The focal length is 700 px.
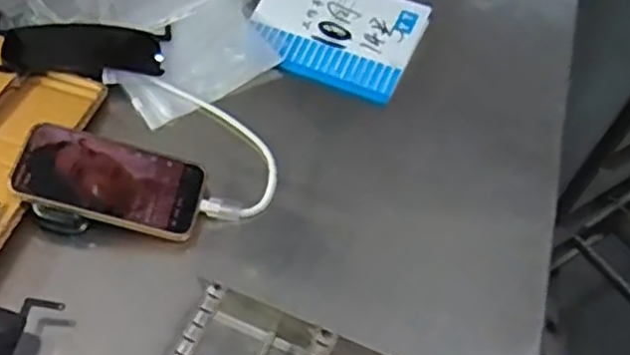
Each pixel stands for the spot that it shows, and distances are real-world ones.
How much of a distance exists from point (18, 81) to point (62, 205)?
16.3 centimetres

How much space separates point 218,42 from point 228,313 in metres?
0.294

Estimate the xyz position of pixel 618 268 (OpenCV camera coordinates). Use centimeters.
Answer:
(48.4, 14.6, 114.5)

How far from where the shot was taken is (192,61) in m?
0.707

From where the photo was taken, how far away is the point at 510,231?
64.6 cm

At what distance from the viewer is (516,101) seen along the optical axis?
2.470 ft

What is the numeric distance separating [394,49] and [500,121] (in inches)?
5.42

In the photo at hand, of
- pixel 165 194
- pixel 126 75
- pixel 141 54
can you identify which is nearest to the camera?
pixel 165 194

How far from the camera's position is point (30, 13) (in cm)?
71.2

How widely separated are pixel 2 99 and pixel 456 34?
48.4cm

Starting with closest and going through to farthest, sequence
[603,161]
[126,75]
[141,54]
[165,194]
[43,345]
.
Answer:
[43,345]
[165,194]
[126,75]
[141,54]
[603,161]

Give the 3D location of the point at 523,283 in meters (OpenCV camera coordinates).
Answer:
(0.182, 0.093, 0.622)

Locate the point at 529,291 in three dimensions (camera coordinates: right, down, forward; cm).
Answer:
(18.4, 9.8, 60.9)

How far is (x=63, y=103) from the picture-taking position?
2.108 feet

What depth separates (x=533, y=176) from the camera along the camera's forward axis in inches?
26.13

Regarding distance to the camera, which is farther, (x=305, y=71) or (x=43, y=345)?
(x=305, y=71)

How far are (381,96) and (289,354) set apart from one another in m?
0.278

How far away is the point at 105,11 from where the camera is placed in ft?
2.397

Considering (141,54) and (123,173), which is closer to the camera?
(123,173)

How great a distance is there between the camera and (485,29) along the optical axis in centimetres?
78.4

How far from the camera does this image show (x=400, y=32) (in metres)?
0.728

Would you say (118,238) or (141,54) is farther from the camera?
(141,54)

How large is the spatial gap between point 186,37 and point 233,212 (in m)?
0.218
